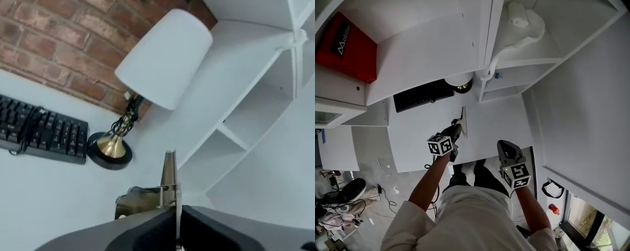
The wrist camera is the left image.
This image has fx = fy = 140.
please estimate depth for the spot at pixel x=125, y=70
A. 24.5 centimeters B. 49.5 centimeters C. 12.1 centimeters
A.
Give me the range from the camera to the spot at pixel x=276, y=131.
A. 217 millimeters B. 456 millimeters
B.
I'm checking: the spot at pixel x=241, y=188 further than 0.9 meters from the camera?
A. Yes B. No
B.
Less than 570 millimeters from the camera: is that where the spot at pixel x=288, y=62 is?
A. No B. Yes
B.
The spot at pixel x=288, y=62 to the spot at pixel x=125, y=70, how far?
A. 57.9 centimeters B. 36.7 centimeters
B.
